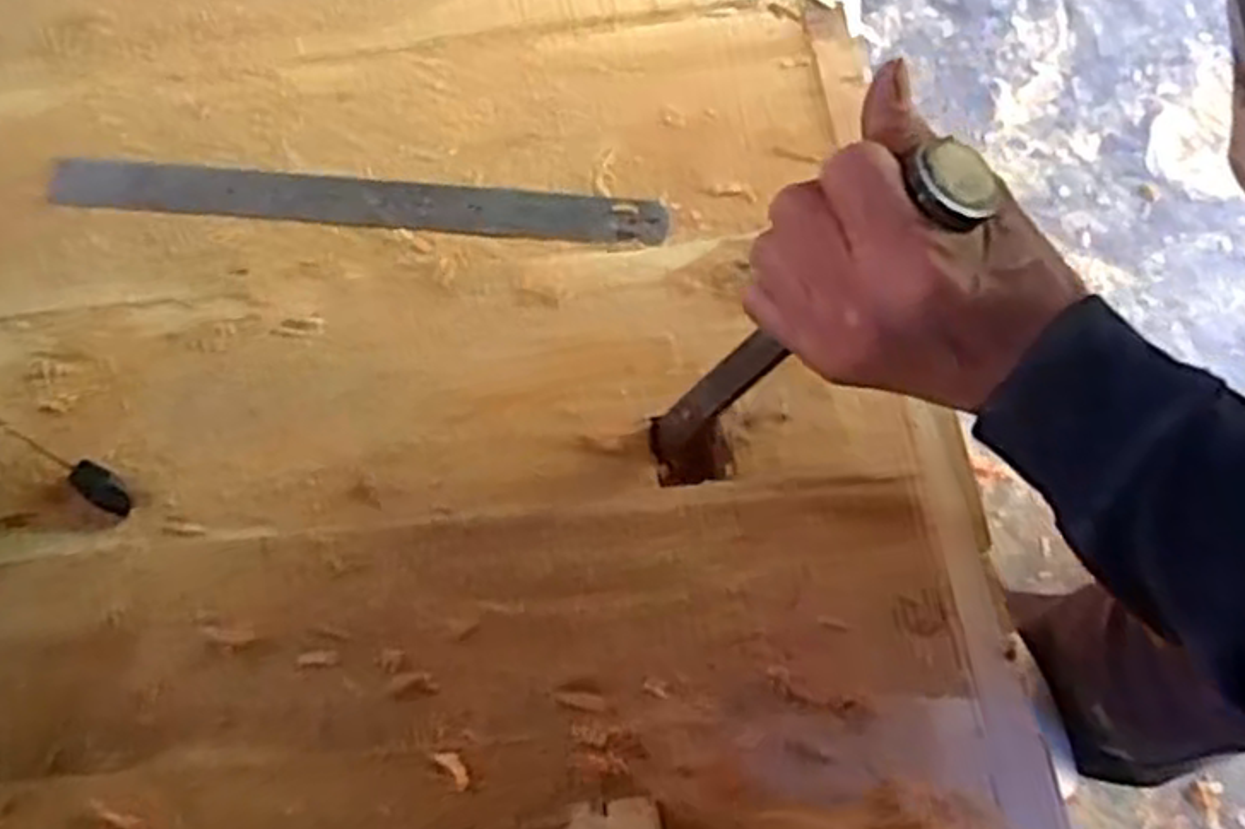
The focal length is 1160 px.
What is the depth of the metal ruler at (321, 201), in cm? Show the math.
Edge pixels: (46, 182), (669, 225)
Actual size ≈ 32.6 cm
Apparent size = √((669 − 46)² + (225 − 182)²) = 624 px
Distance from the camera = focal length × actual size ÷ apparent size = 1160 × 32.6 ÷ 624 = 60.6 cm
